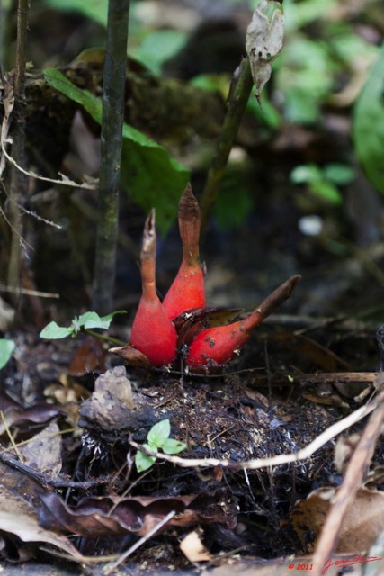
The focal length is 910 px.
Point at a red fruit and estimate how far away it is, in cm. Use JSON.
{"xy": [151, 308], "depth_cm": 49.8}
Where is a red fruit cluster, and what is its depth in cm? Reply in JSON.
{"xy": [187, 308], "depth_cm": 52.1}
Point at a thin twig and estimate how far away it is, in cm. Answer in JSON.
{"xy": [270, 460], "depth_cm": 44.4}
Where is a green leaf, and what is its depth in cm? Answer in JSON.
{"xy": [136, 158], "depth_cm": 60.3}
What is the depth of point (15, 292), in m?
0.607
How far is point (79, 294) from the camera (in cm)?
69.8
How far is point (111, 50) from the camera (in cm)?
50.2
